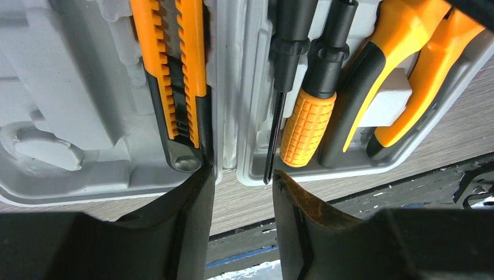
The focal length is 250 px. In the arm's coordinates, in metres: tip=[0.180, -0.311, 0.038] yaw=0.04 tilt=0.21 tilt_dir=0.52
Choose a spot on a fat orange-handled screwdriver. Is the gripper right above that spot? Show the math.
Fat orange-handled screwdriver: at (306, 125)
Spot straight below the gripper: (241, 169)
Offset right in the picture: about 0.035 m
Offset up in the picture: about 0.031 m
Picture right, in the arm's axes = (cos(yaw), sin(yaw)) = (cos(0.04), sin(0.04)) = (0.999, 0.040)
Picture up, in the arm's axes = (-sin(yaw), cos(yaw)) = (-0.040, 0.999)
Move = offset right * picture right + offset up * picture up = 0.035 * (0.999, 0.040) + 0.031 * (-0.040, 0.999) = (0.034, 0.032) m
New position = tip + move = (0.180, -0.311) + (0.034, 0.032) = (0.214, -0.279) m
Length of the move = sqrt(0.034^2 + 0.032^2) = 0.047 m
Lined up (within 0.02 m)? 0.047 >= 0.02, so no
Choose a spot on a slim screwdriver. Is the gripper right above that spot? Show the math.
Slim screwdriver: at (290, 43)
Spot straight below the gripper: (241, 169)
Offset right in the picture: about 0.020 m
Offset up in the picture: about 0.076 m
Picture right, in the arm's axes = (cos(yaw), sin(yaw)) = (cos(0.04), sin(0.04)) = (0.999, 0.040)
Picture up, in the arm's axes = (-sin(yaw), cos(yaw)) = (-0.040, 0.999)
Move = offset right * picture right + offset up * picture up = 0.020 * (0.999, 0.040) + 0.076 * (-0.040, 0.999) = (0.017, 0.077) m
New position = tip + move = (0.180, -0.311) + (0.017, 0.077) = (0.197, -0.234) m
Length of the move = sqrt(0.017^2 + 0.077^2) = 0.079 m
Lined up (within 0.02 m)? 0.079 >= 0.02, so no
